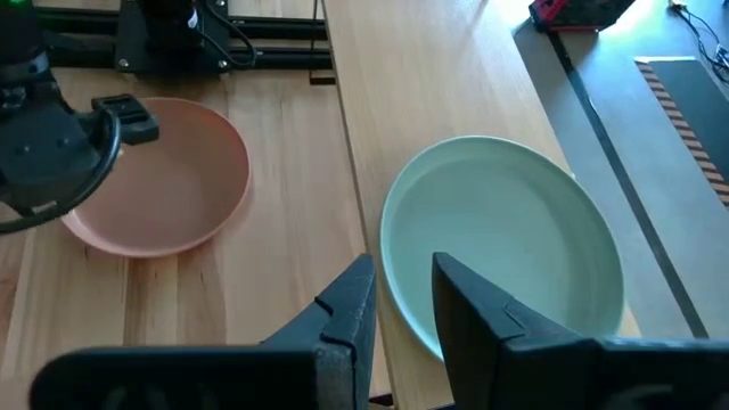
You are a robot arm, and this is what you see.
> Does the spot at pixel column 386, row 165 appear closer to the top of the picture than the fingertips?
yes
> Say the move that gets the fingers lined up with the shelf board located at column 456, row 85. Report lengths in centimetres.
right by 6.7, up by 3.9
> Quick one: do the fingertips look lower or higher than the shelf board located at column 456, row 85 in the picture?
lower
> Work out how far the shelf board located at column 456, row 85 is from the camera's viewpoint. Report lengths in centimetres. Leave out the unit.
34.3
